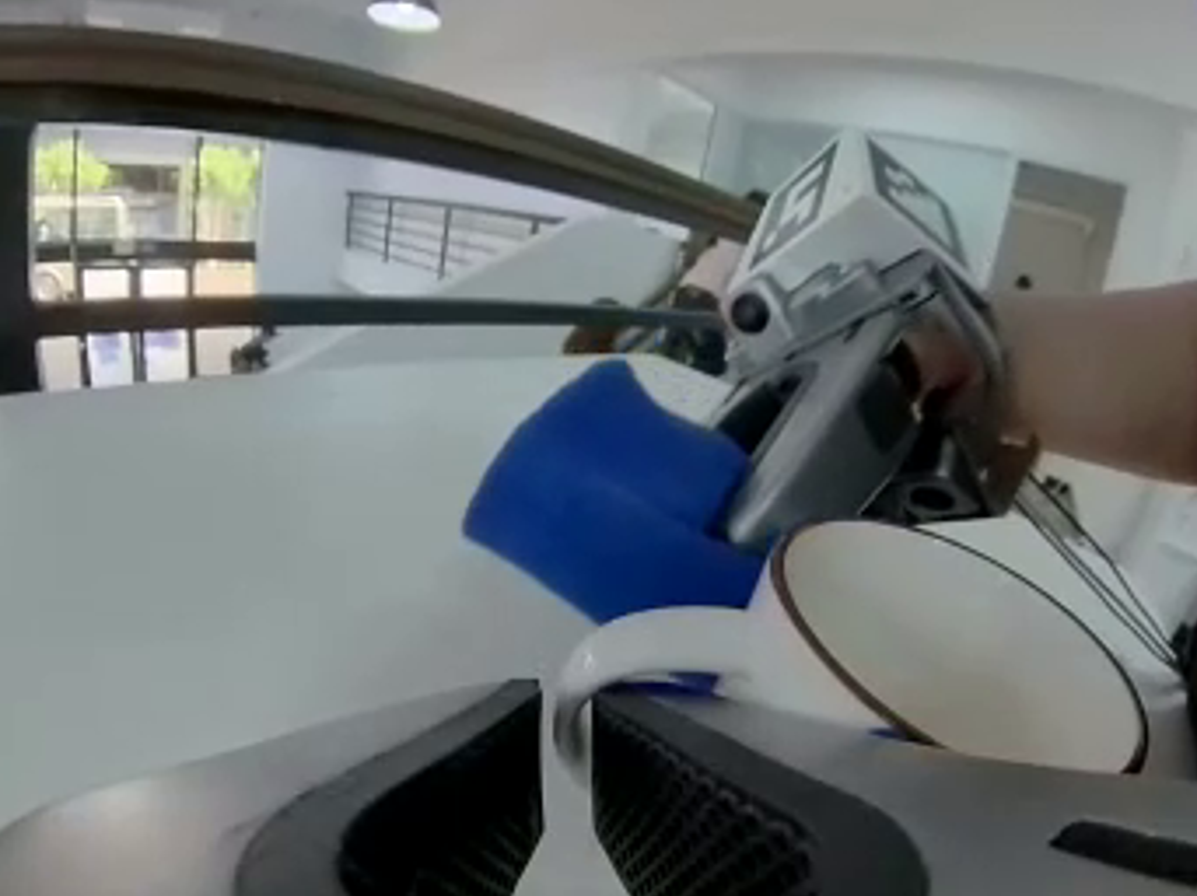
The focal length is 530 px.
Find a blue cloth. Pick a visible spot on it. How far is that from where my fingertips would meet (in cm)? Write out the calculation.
Where the fingertips would meet: pixel (593, 673), depth: about 11.0 cm
Blue cloth: pixel (607, 488), depth: about 12.5 cm
Forward = object depth - fingertip depth = 12.5 - 11.0 = 1.5 cm
Right of the fingertips: about 0.4 cm
Down from the fingertips: about -3.9 cm
Straight-line distance = sqrt(forward^2 + right^2 + down^2) = sqrt(1.5^2 + 0.4^2 + (-3.9)^2) = 4.2 cm
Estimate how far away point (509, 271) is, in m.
2.40
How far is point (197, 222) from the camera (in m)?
5.02
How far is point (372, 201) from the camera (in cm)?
603.9
